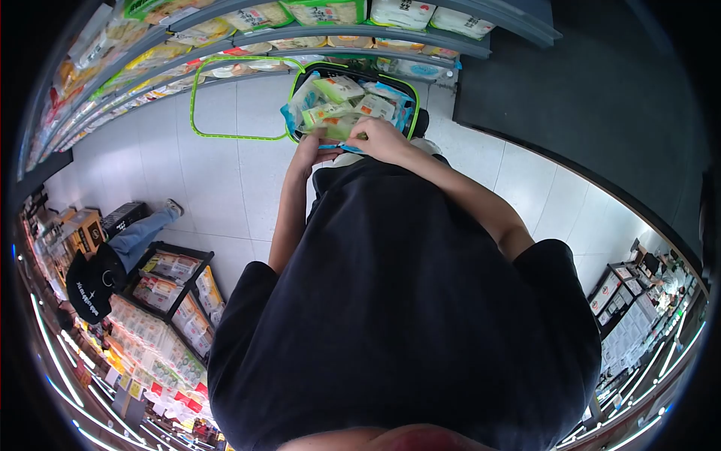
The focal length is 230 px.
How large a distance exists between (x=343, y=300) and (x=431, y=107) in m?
1.357

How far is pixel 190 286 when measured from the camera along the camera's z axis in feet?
4.930

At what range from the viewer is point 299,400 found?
0.144 metres

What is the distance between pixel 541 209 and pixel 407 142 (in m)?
1.856

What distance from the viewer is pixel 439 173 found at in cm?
36.5

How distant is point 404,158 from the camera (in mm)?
379

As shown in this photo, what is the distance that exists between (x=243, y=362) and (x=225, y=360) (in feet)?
0.106

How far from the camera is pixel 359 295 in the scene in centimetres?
21.8

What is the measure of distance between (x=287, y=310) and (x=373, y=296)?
0.094 m

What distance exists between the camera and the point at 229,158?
1411 mm

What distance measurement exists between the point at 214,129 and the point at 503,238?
1.784 meters

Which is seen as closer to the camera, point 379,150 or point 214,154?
point 379,150

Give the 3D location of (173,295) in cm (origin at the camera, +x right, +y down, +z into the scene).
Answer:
(-167.1, 62.1, 138.9)

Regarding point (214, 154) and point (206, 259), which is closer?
point (214, 154)

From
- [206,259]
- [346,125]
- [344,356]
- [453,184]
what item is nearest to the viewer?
[344,356]

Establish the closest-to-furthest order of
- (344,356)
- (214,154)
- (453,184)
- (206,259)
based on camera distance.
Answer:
(344,356), (453,184), (214,154), (206,259)

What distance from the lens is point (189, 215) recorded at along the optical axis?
5.615ft

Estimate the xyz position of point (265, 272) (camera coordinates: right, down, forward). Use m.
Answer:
(-0.166, 0.079, 0.344)

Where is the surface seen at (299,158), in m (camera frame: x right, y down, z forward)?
(-0.130, -0.125, 0.419)

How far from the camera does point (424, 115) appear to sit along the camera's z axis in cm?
121.9

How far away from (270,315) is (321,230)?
0.133 m

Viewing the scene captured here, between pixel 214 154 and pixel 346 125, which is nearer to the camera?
pixel 346 125

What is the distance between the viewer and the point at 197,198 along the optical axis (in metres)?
1.605
